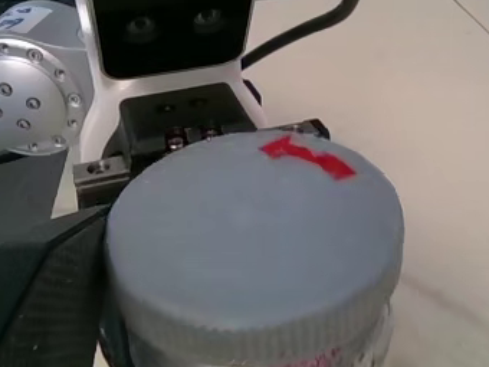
I'd like to know the width of the lid located at [256, 242].
1. 2.1 centimeters
2. 4.5 centimeters
Answer: 2.
Roughly how far is the lid located at [256, 242] from the red tape strip located at [335, 167] in the actual scene?
1. 2.1 centimeters
2. 4.5 centimeters
Answer: 1.
